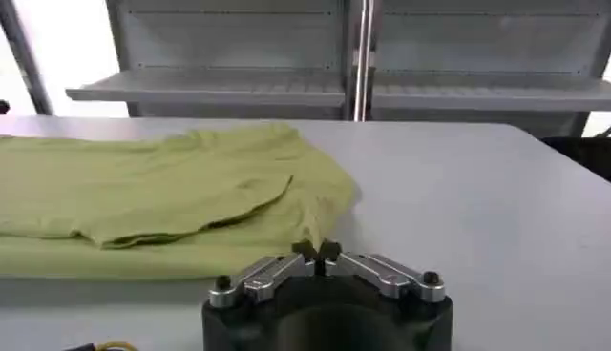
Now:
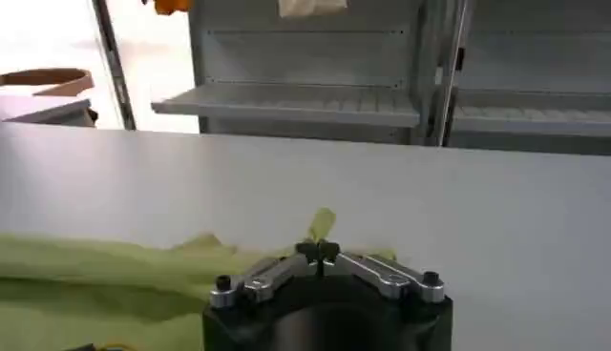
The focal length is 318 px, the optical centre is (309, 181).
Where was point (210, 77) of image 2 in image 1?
[136, 62]
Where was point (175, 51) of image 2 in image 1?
[95, 33]
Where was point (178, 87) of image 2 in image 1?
[100, 72]
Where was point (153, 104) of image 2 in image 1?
[68, 91]
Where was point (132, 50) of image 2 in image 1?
[43, 30]
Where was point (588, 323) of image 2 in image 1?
[422, 254]
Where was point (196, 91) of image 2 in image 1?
[120, 76]
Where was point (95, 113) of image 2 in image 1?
[5, 103]
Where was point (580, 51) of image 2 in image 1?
[486, 34]
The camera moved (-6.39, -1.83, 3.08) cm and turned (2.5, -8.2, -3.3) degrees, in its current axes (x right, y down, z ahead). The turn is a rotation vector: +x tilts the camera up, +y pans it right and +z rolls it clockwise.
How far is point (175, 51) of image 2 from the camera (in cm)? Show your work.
Same point in image 1: (95, 33)
Lens distortion: small
Corrected for the turn = (95, 33) rotated by (-2.5, 8.2, 3.3) degrees = (166, 50)
Parallax in x = 166 - 175 = -9 px, too small to triangulate
Estimated depth ≈ 164.2 cm
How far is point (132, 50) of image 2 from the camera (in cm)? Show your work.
Same point in image 1: (43, 30)
Lens distortion: small
Corrected for the turn = (43, 30) rotated by (-2.5, 8.2, 3.3) degrees = (124, 48)
Parallax in x = 124 - 132 = -8 px, too small to triangulate
Estimated depth ≈ 170.6 cm
